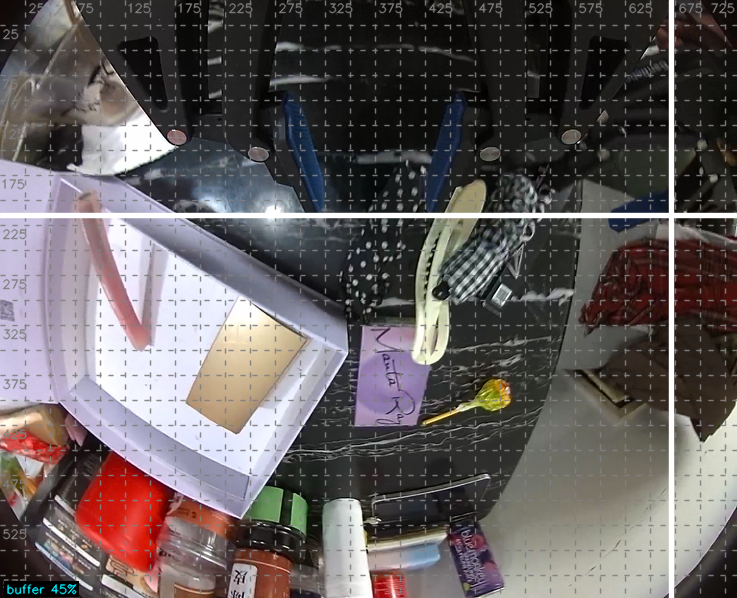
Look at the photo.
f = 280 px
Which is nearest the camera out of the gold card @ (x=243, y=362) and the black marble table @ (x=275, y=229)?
The gold card.
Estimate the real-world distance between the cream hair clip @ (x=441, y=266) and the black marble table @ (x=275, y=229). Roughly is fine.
Around 10 cm.
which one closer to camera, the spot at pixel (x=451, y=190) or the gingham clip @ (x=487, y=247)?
The spot at pixel (x=451, y=190).
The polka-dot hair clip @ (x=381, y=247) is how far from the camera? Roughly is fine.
Around 16 cm.
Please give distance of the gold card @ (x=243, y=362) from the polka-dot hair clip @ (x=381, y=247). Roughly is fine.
Around 10 cm.
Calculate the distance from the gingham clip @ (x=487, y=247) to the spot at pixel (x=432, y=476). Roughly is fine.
Around 25 cm.
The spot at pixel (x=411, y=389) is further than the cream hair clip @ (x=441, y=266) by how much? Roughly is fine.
Around 3 cm.
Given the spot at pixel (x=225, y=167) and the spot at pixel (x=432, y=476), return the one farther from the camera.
The spot at pixel (x=432, y=476).
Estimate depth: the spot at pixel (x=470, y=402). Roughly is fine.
Around 21 cm.
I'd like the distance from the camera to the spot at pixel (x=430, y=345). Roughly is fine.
Around 16 cm.
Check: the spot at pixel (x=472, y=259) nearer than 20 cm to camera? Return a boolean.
True
